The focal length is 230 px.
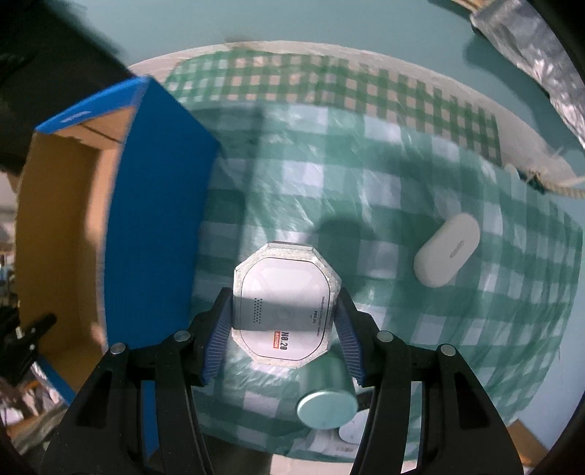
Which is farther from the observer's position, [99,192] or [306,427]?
[99,192]

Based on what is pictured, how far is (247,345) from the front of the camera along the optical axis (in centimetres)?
11.2

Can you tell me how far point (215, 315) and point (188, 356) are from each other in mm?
24

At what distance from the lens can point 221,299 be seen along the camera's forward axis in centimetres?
10.4

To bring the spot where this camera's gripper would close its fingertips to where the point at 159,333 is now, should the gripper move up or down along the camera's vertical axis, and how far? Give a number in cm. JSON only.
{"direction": "down", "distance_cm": 3.7}

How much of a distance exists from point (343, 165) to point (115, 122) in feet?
0.682

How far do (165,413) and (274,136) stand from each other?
0.203 m

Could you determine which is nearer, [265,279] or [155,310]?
[265,279]

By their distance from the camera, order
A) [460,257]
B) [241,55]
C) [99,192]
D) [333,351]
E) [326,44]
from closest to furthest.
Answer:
[460,257] → [333,351] → [99,192] → [326,44] → [241,55]

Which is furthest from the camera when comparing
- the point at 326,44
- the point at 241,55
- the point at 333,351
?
the point at 241,55

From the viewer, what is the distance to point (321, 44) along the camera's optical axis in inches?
18.26

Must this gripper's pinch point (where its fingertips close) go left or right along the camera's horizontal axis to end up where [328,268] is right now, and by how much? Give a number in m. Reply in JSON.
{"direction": "right", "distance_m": 0.022}

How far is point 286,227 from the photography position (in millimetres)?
187

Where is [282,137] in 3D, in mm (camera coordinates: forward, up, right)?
(188, 88, -1)

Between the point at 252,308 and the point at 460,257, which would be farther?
the point at 460,257

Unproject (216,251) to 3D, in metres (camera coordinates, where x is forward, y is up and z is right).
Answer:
(0.194, -0.013, -0.059)

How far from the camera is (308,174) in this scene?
0.606 ft

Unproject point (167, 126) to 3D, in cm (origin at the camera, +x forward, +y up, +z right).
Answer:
(11.8, 7.0, -7.4)

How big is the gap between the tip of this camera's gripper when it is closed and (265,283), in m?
0.024

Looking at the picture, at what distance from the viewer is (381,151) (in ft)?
0.575

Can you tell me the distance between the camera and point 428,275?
5.80 inches

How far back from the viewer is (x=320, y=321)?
0.361 feet

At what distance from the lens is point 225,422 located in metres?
0.189

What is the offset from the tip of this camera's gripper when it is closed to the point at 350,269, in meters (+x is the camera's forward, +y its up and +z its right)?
(0.050, 0.010, 0.054)

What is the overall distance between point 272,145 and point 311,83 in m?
0.471

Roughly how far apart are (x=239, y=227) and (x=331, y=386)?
145 mm

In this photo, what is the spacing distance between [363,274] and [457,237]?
0.087 metres
